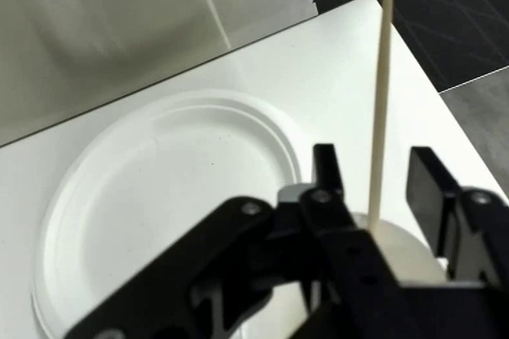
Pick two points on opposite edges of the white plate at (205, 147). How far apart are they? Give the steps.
Real size ≈ 21.8 cm
Edges: (35, 267), (275, 109)
Size in pixels = √((275 - 35)² + (267 - 109)²) = 287 px
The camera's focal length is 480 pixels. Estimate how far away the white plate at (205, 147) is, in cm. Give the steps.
Depth = focal length · real size / size in pixels = 480 · 21.8 / 287 = 36.5 cm
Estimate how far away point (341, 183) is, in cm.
13.6
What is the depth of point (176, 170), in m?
0.40
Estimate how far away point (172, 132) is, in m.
0.42
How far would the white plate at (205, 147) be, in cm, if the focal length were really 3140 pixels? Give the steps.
Depth = focal length · real size / size in pixels = 3140 · 21.8 / 287 = 238.5 cm
